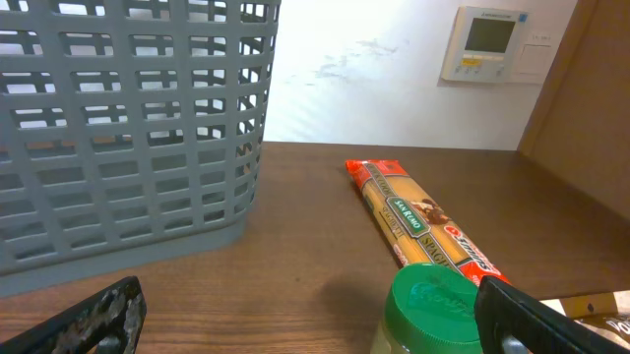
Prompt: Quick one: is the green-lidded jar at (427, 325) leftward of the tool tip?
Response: no

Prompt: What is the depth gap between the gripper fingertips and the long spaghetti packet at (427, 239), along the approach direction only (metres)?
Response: Something like 0.218 metres.

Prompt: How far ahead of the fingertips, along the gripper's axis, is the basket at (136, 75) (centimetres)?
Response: I'd say 14.8 centimetres.

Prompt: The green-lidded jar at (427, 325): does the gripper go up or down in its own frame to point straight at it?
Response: In the gripper frame, pointing straight at the green-lidded jar at (427, 325) requires the gripper to move down.

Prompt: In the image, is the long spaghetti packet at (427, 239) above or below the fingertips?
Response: The long spaghetti packet at (427, 239) appears above the fingertips in the image.

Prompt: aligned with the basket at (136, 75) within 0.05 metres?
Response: no

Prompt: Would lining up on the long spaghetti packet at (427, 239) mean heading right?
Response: yes

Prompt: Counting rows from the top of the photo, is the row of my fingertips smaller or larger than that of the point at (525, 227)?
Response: The row number is larger for the fingertips.

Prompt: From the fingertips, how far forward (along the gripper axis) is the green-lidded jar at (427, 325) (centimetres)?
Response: Something like 6.6 centimetres.

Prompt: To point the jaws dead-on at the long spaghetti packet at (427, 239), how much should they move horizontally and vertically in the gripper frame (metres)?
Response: It's 0.125 metres to the right and 0.137 metres down in the gripper's frame.

